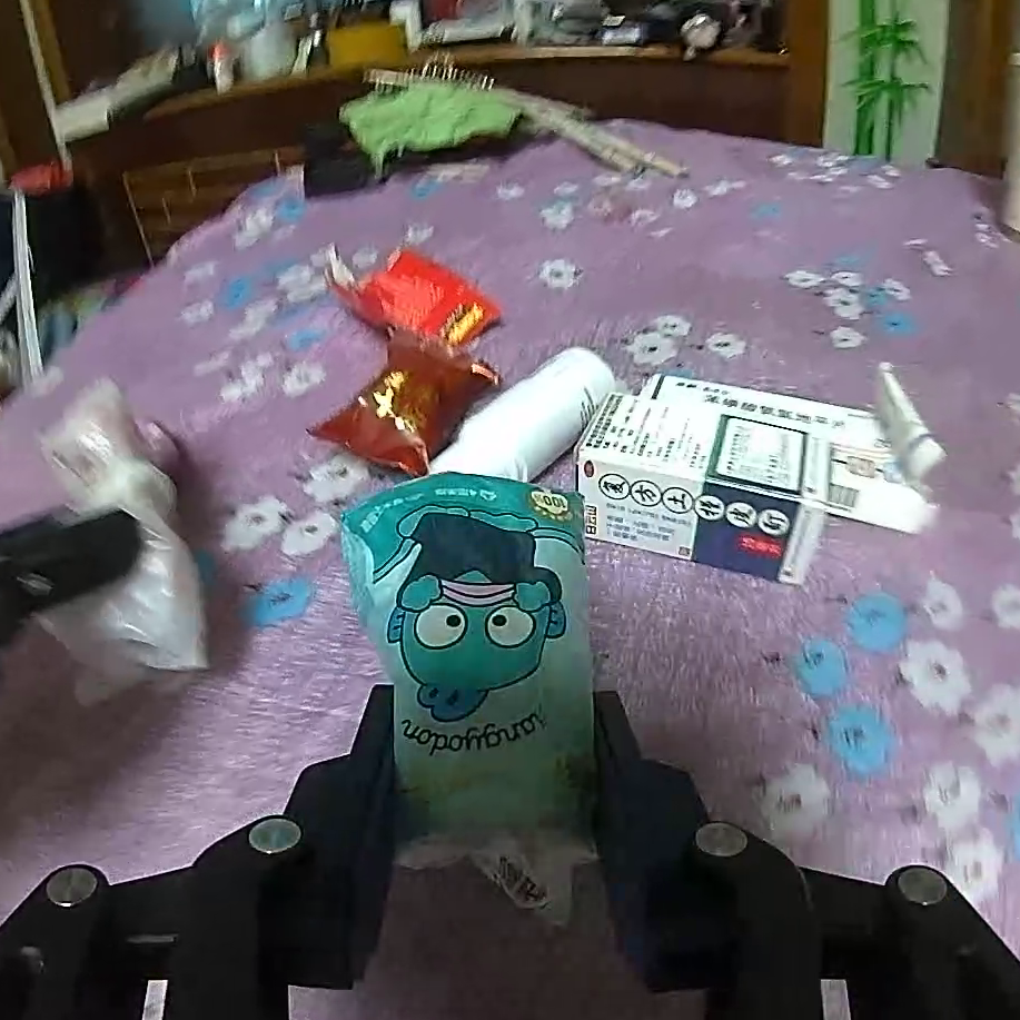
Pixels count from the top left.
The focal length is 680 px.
### the white pill box near x=701, y=482 how wide
(in inches) No need to be exact.
2 inches

### Please tell me whether the green cloth or the white pill box near x=701, y=482 is farther from the camera.
The green cloth

### Give me the direct distance from the white pill box near x=701, y=482 to the green cloth near x=429, y=116. (in inches) No need to be exact.
19 inches

